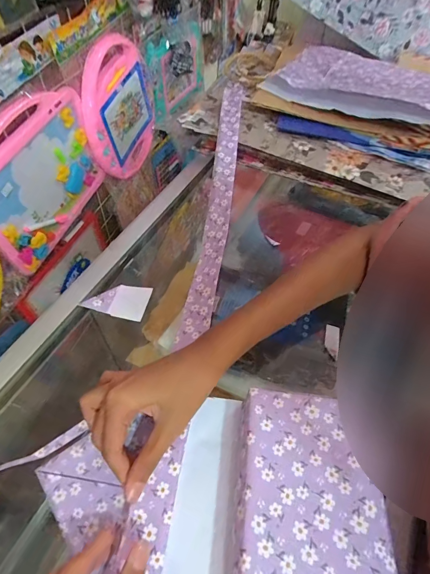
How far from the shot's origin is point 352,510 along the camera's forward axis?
22.8cm

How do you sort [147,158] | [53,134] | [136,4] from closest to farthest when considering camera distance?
[53,134] → [136,4] → [147,158]

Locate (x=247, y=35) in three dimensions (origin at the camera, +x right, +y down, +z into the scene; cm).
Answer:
(18.4, -143.0, 191.7)

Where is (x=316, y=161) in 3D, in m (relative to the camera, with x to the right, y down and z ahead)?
(0.146, -0.180, 0.482)

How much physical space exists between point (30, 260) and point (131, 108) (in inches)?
16.28

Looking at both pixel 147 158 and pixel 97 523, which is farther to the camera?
pixel 147 158

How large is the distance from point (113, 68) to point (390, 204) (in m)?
0.589

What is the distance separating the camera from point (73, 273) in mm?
769

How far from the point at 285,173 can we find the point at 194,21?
2.208ft

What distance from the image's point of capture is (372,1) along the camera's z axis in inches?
24.13

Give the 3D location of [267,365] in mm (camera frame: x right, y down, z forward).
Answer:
(75, 112, 484)

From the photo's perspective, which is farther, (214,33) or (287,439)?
(214,33)

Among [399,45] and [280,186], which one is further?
[399,45]

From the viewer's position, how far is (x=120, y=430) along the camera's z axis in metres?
0.252

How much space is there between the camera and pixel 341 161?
482 mm

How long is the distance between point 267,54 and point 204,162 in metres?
0.285

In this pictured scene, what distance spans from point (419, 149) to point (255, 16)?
1892mm

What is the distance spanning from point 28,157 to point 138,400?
508 millimetres

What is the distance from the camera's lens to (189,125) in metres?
0.521

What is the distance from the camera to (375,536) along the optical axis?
8.65 inches

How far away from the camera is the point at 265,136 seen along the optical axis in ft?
1.677

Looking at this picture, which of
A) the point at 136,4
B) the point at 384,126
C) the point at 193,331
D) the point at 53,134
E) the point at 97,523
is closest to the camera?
the point at 97,523

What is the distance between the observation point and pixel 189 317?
35.9cm
